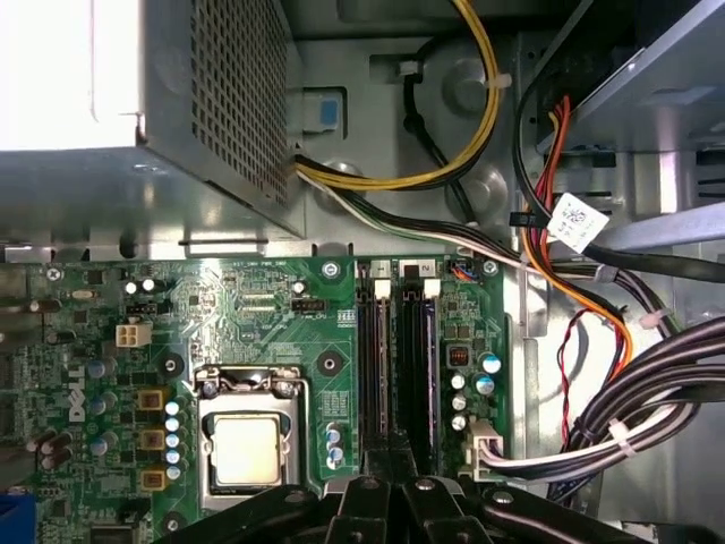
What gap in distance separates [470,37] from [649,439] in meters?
0.185

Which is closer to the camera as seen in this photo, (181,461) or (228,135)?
(228,135)

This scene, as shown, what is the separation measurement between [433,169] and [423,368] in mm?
94

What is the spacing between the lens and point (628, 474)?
0.709ft

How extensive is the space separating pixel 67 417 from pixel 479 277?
20.4 centimetres

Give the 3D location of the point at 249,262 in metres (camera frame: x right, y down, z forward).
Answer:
(-0.051, -0.007, 0.210)

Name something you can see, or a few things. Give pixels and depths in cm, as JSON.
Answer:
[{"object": "processor socket", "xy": [246, 449], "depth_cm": 20.2}, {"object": "green motherboard", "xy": [284, 329], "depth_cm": 20.8}]

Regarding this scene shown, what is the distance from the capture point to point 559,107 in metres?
0.166

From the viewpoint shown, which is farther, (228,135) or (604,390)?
(604,390)

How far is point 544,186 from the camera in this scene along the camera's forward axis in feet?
0.562

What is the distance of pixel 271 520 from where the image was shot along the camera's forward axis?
0.096 m

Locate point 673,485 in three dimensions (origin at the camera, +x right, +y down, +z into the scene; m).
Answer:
(0.152, 0.101, 0.216)

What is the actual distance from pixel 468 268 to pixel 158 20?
159mm

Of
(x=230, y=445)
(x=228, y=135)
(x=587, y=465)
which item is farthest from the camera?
(x=230, y=445)

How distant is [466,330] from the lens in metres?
0.203

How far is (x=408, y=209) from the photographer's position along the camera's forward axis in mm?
212

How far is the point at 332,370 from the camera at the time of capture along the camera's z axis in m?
0.206

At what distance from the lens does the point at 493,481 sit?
0.182 meters
